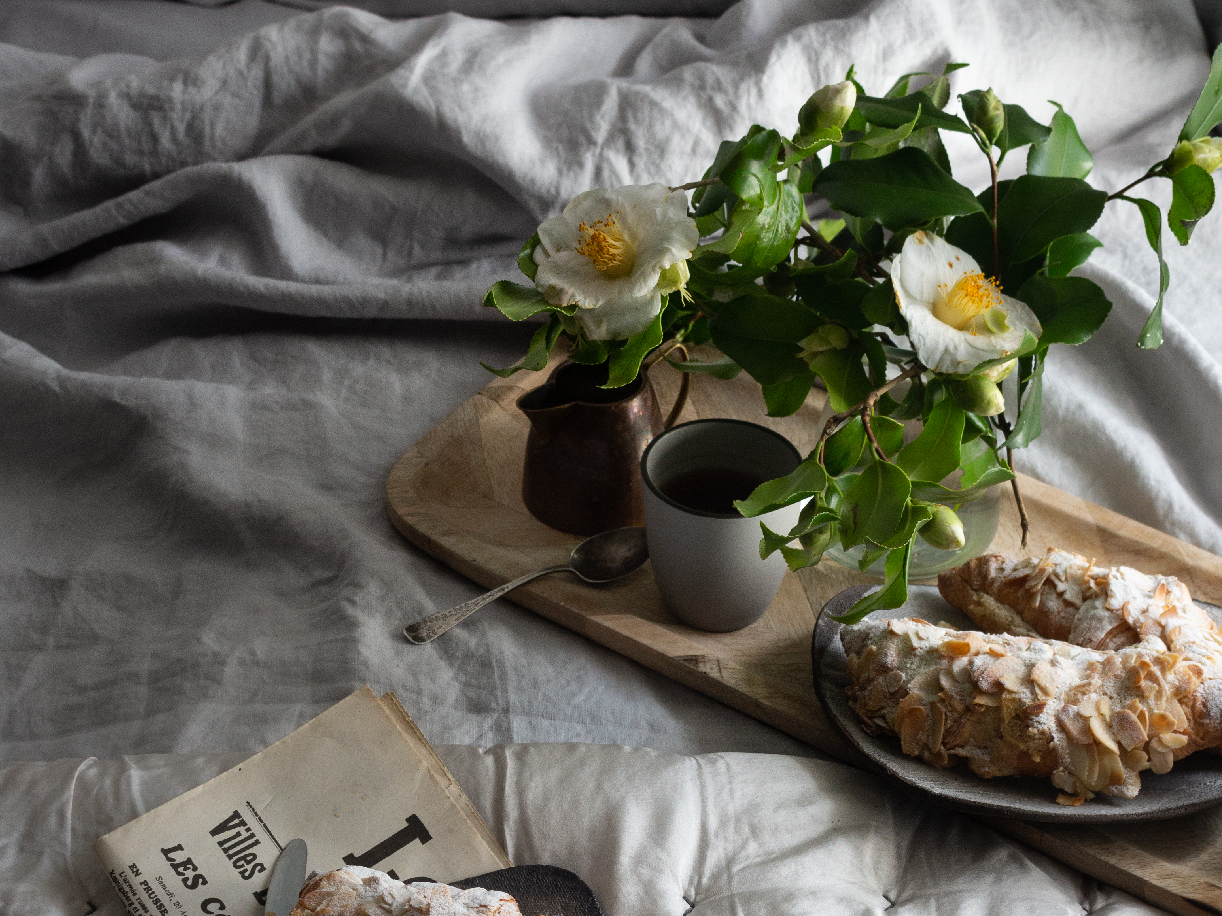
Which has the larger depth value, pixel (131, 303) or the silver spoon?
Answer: Pixel (131, 303).
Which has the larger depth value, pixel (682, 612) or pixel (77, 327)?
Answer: Pixel (77, 327).
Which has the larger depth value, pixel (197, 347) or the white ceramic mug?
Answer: Pixel (197, 347).
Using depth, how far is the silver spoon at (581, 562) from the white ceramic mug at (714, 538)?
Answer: 9.6 centimetres.
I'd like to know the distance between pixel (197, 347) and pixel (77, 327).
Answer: 7.6 centimetres.
